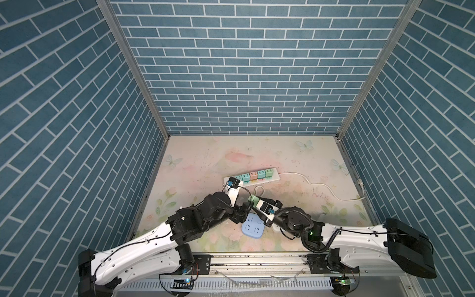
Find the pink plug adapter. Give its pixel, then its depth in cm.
(253, 175), 95.0 cm
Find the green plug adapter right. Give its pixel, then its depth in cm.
(269, 173), 96.6 cm
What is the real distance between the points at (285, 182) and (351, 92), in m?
0.633
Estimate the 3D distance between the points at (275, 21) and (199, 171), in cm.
82.3
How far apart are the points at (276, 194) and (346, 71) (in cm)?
72.8
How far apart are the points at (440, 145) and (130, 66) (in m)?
1.317
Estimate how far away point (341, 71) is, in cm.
93.4
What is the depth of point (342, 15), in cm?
75.4
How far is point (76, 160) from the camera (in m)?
0.594
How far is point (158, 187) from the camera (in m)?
0.995
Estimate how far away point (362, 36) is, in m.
0.816
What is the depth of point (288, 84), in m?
0.984
